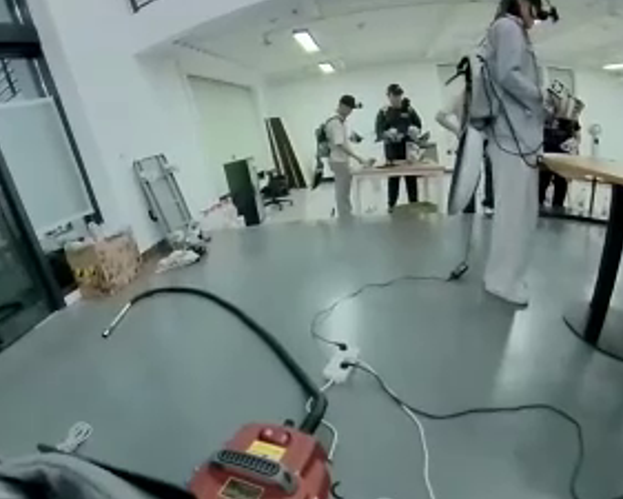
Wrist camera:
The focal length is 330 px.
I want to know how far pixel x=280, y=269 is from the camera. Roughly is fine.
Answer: Approximately 9 feet.
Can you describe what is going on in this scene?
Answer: Several people wearing head-mounted gear and backpacks are standing around tables in a bright room with white walls and a grey floor. In the foreground there is a red machine with a black hose, and cables run across the floor to a white power strip. A cardboard box and other items sit along the left wall.
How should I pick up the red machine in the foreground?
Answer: Lift it by its top handle.
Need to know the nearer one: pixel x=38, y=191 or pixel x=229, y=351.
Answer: Pixel x=229, y=351.
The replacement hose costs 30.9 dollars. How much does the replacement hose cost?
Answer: The replacement hose costs 30.9 dollars.
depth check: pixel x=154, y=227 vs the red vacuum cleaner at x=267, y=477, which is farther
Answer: Pixel x=154, y=227.
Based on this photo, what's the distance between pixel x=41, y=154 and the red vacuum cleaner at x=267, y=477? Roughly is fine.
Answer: Approximately 11 feet.
